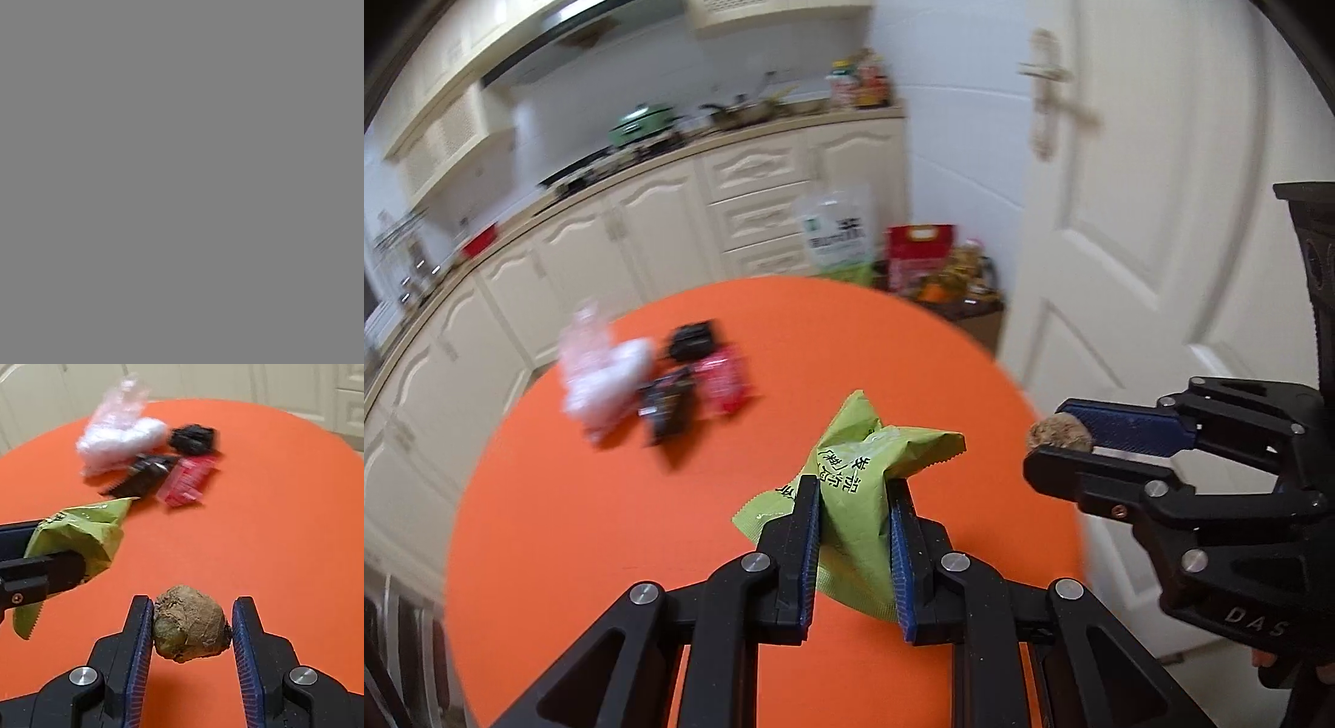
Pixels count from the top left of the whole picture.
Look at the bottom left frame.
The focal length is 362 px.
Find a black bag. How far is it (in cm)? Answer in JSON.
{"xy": [194, 439], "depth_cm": 36.5}
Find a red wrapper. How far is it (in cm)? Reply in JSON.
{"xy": [188, 483], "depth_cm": 32.4}
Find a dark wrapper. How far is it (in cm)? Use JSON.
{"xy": [144, 474], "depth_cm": 33.6}
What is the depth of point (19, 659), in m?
0.215
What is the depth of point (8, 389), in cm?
140.0
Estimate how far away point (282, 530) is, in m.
0.266
